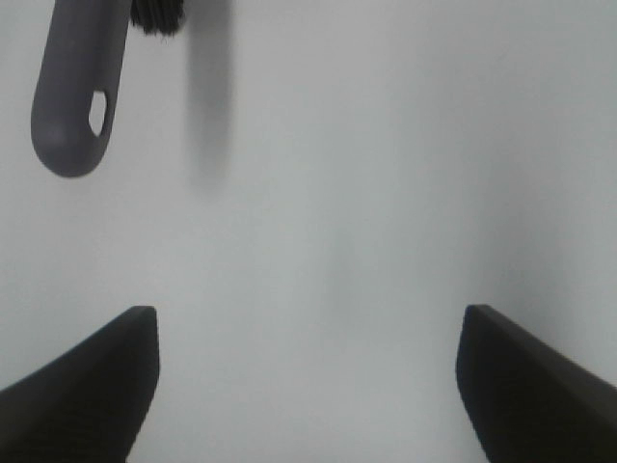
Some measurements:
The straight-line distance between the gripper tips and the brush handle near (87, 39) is 17 centimetres.
